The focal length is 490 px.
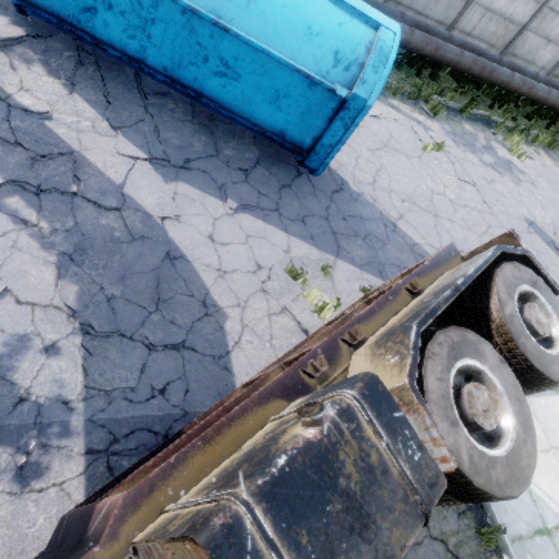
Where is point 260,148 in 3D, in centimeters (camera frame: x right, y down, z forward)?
(-36, -248, 911)

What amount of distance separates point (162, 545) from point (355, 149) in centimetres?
958

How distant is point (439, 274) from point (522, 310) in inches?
36.0

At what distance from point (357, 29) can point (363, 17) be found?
318 mm

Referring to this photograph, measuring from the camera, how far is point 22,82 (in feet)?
23.9

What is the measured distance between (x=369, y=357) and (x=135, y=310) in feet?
10.6

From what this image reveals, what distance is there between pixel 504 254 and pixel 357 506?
3.65 meters

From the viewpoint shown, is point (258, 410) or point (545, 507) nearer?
point (258, 410)

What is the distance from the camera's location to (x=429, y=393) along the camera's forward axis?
3452 mm

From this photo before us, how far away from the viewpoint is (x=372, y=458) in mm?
2628

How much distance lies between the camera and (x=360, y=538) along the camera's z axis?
93.9 inches

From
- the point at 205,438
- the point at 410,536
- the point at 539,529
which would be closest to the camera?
the point at 410,536

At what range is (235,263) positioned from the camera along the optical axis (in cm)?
718

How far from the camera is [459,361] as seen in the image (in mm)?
3807

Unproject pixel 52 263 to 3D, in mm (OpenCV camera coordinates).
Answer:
(-2702, -205, 5842)

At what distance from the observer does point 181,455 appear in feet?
9.77

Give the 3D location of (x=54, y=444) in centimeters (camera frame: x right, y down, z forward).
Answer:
(-216, 157, 478)

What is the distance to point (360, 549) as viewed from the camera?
236 cm

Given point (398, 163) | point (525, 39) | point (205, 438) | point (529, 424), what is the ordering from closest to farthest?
1. point (205, 438)
2. point (529, 424)
3. point (398, 163)
4. point (525, 39)

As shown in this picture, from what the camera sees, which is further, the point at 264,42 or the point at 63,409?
the point at 264,42

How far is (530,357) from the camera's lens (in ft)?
14.5

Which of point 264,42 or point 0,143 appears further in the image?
point 264,42

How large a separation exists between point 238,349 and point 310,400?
3297mm
